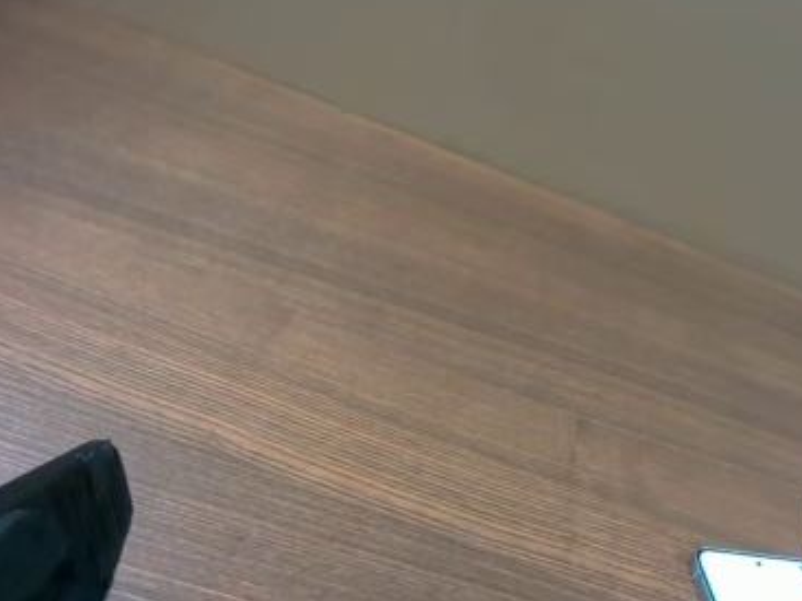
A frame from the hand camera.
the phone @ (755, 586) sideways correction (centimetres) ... right: 12.6
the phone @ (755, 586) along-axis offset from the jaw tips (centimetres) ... 14.7
